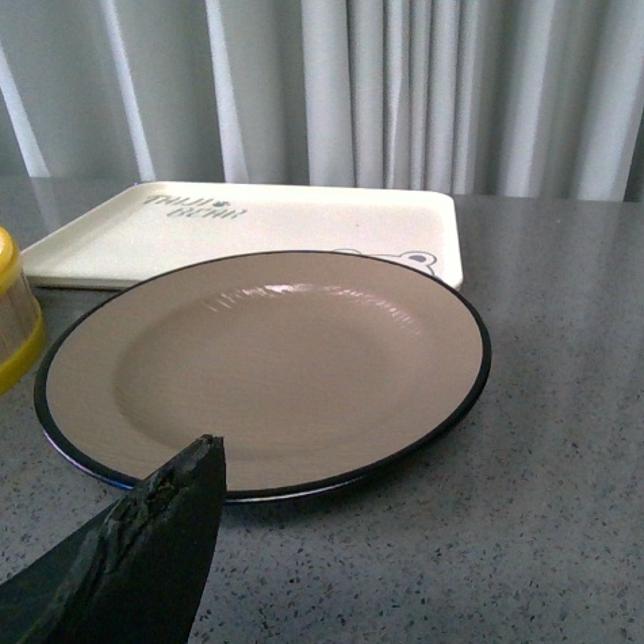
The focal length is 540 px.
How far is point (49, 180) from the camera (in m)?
0.737
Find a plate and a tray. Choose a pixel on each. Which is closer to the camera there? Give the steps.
Plate: at (267, 365), depth: about 31.8 cm
Tray: at (248, 222), depth: about 58.9 cm
Comparison: 31.8 < 58.9
Closer to the camera: plate
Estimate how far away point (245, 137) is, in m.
0.669
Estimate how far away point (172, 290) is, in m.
0.340
